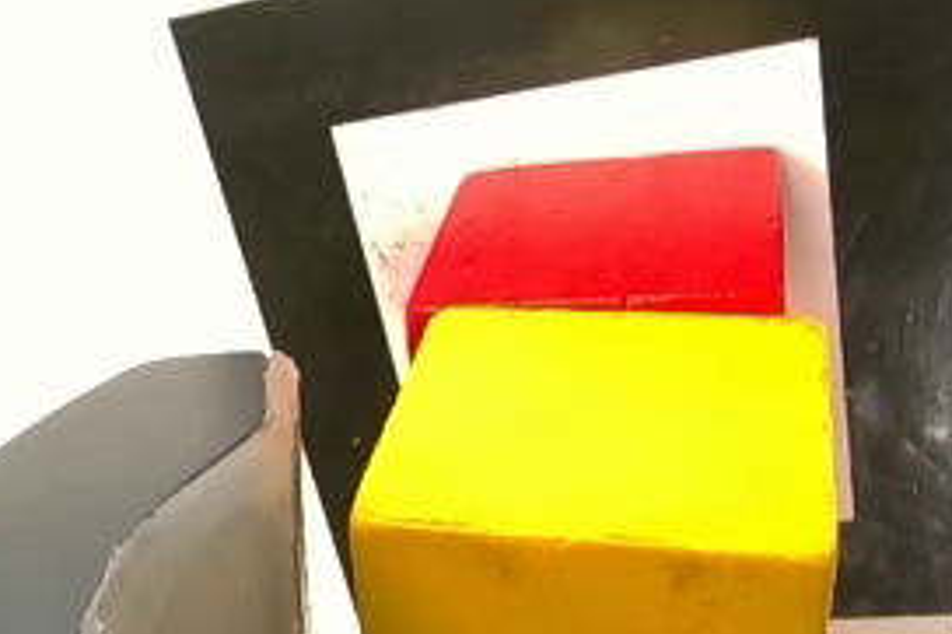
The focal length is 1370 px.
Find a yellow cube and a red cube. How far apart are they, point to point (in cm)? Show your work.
Yellow cube: pixel (596, 492), depth ≈ 11.6 cm
Red cube: pixel (652, 232), depth ≈ 15.6 cm
Offset in the image plane ≈ 3.4 cm
Depth offset = 15.6 - 11.6 = 4.0 cm
Total distance = √(offset in the image plane² + depth offset²) = √(3.4² + 4.0²) = 5.2 cm
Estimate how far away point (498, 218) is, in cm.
16.6
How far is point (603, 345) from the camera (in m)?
0.134
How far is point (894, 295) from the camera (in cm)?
17.5
